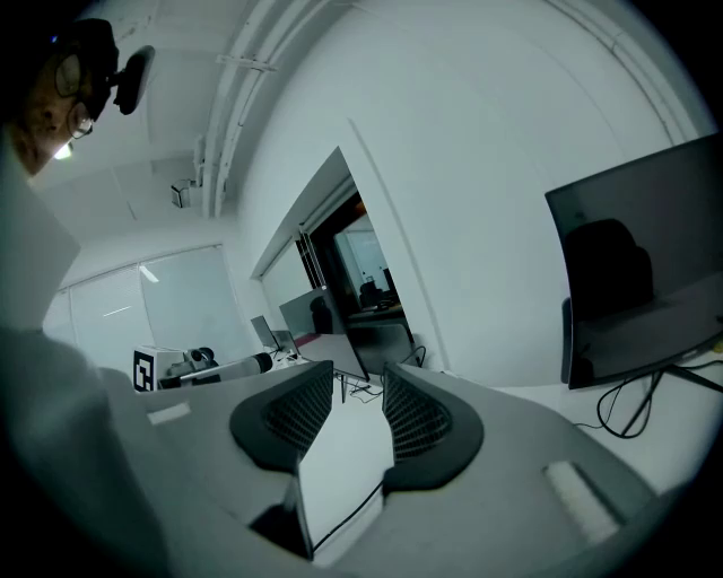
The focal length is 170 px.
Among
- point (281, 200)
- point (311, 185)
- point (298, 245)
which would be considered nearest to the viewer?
point (311, 185)

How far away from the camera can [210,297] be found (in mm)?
1752

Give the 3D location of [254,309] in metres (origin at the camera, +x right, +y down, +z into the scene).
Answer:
(-1.424, 0.347, 2.066)

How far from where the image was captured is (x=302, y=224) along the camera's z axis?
120.6cm

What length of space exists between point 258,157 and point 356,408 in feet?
6.42

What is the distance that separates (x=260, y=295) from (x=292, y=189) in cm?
172.0

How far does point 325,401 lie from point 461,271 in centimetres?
50.5

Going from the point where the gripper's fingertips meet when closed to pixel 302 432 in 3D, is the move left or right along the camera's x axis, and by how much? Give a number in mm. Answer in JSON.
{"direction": "left", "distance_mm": 26}

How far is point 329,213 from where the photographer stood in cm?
103.6

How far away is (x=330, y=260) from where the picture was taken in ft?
4.01

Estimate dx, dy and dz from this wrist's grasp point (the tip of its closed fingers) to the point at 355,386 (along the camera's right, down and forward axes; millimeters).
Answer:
(-17, 399, 577)

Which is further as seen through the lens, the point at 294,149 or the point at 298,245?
the point at 298,245

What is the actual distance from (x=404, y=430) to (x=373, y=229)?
91.0 centimetres

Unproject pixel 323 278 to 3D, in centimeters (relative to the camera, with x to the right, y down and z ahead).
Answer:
(-27.4, -4.3, 124.3)

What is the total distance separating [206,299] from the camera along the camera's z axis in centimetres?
171.1

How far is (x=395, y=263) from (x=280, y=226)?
3.116 ft

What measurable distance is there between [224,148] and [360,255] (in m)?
1.61

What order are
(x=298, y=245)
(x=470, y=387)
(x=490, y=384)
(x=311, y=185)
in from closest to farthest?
(x=470, y=387)
(x=490, y=384)
(x=311, y=185)
(x=298, y=245)

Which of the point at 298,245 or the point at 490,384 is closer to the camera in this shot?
the point at 490,384

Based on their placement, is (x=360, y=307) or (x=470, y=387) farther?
(x=360, y=307)

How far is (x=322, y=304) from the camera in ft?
1.87

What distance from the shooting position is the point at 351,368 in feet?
1.90

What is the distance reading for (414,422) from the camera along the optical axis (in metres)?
0.07

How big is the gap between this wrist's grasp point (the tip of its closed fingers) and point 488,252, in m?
0.49

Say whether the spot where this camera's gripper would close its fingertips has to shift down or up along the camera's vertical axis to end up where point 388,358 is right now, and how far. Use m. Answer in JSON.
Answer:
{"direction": "down", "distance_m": 0.230}

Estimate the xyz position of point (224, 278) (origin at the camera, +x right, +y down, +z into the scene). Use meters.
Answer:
(-1.792, -0.077, 1.891)

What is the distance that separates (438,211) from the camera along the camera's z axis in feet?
1.53
